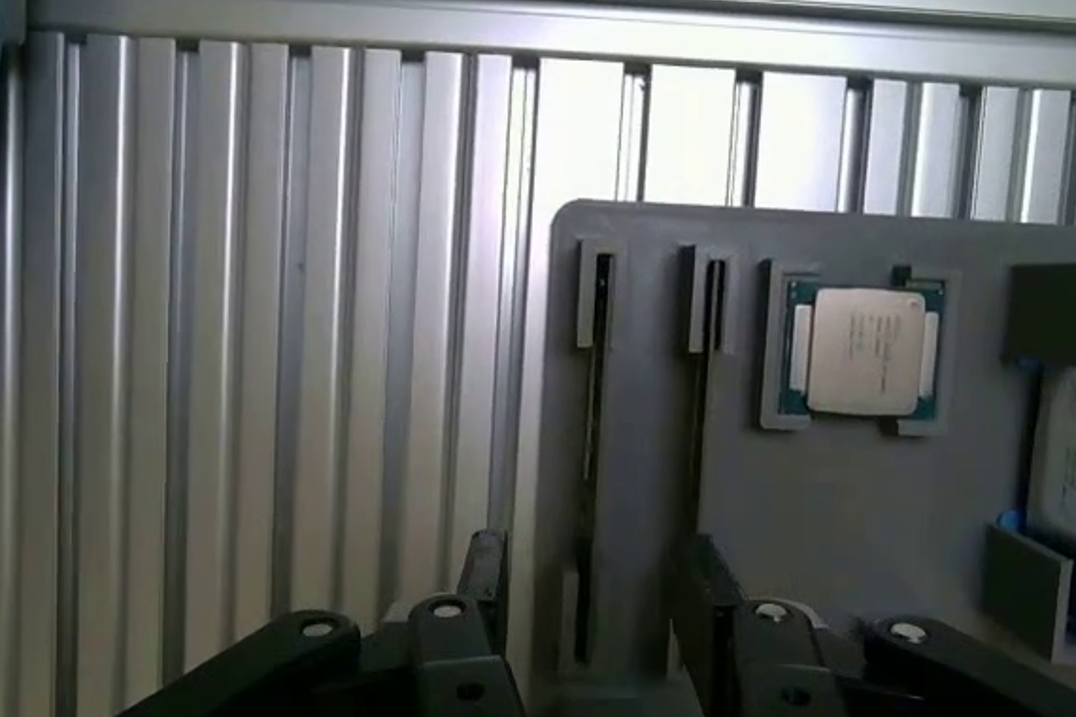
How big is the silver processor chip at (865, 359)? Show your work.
Physical size ≈ 4.2 cm
Edge pixels: (861, 413), (871, 289)
Size in the image = sqrt((871 - 861)^2 + (413 - 289)^2) = 124 px
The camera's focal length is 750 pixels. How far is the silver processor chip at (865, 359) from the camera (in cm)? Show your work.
Distance from the camera = focal length * physical size / size in the image = 750 * 4.2 / 124 = 25.4 cm
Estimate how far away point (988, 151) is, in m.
0.264
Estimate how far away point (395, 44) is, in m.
0.261
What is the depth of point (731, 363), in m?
0.260
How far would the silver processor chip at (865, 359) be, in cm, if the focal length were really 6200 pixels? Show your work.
Distance from the camera = focal length * physical size / size in the image = 6200 * 4.2 / 124 = 210.0 cm
